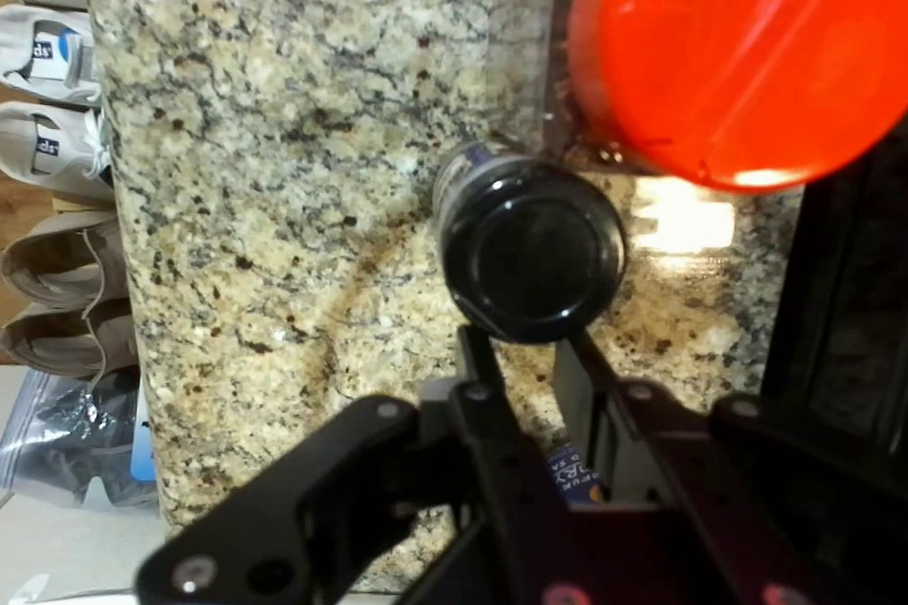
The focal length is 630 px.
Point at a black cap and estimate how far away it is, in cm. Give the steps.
Pixel: (535, 252)
Edges: (453, 295), (617, 216)
Size in pixels = √((617 − 453)² + (295 − 216)²) = 182 px
True size ≈ 4.3 cm
Distance = focal length × true size ÷ size in pixels = 630 × 4.3 ÷ 182 = 14.9 cm
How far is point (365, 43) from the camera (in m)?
0.23
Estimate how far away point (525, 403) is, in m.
0.28
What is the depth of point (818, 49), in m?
0.10
